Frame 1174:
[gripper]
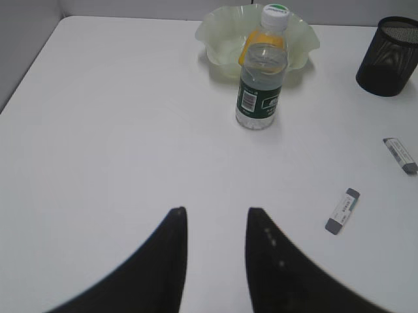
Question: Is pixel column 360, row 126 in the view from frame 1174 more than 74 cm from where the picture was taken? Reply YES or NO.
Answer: NO

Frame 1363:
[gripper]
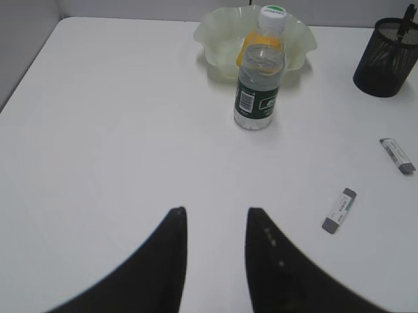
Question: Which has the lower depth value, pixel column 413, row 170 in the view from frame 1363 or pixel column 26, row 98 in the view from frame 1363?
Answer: pixel column 413, row 170 in the view from frame 1363

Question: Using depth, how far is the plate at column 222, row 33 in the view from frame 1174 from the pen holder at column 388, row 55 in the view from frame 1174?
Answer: ~28.2 cm

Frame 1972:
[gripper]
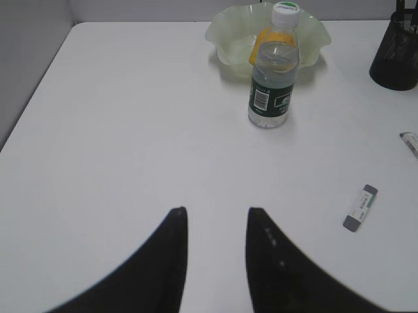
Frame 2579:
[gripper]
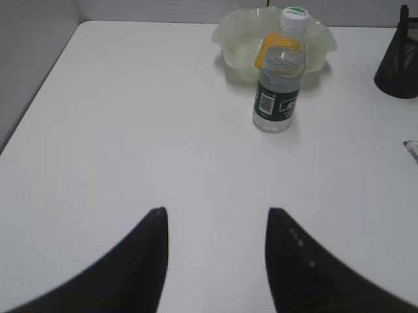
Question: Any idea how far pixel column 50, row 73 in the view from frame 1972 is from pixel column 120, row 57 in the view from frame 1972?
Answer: ~12.4 cm

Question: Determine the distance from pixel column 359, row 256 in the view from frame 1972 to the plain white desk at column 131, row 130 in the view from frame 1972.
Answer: ~33.6 cm

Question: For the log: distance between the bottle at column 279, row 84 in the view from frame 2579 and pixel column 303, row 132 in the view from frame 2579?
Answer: ~10.0 cm

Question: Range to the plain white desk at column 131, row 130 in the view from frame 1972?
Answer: ~47.5 cm

